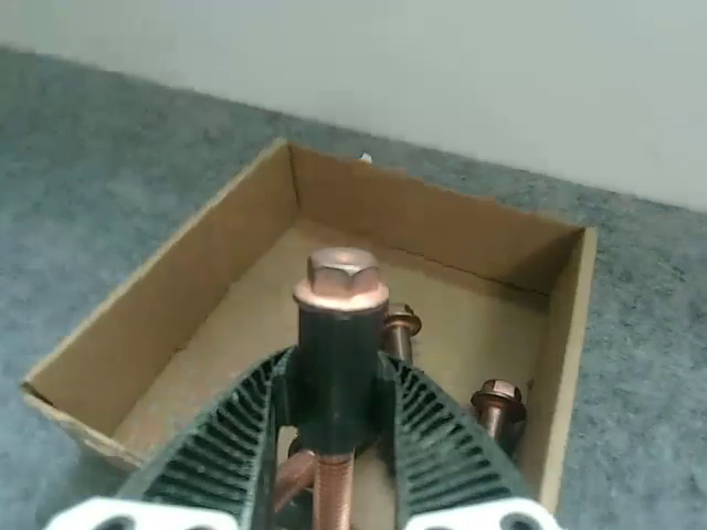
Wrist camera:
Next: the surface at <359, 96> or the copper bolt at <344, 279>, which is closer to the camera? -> Going with the copper bolt at <344, 279>.
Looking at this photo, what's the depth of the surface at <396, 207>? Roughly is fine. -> About 0.24 meters from the camera.
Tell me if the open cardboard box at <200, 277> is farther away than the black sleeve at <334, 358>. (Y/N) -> Y.
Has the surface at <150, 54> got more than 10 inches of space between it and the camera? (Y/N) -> Y.
